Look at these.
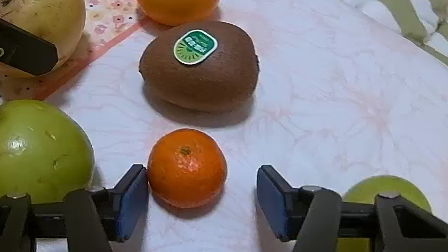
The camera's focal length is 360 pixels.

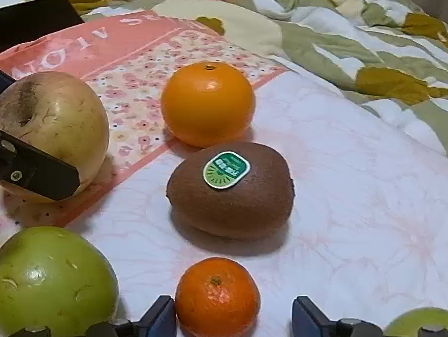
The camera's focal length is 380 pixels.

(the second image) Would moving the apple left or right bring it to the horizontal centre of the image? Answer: right
